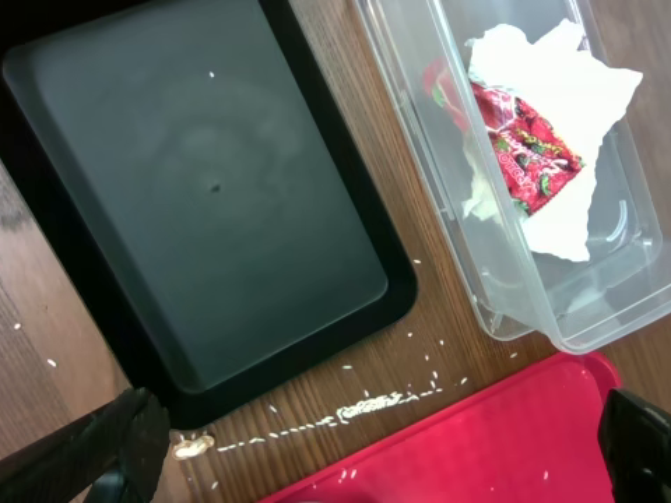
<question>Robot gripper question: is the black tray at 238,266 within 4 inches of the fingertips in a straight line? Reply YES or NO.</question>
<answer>NO</answer>
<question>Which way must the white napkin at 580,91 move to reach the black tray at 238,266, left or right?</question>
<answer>left</answer>
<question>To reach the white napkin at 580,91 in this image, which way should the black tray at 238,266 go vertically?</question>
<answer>up</answer>
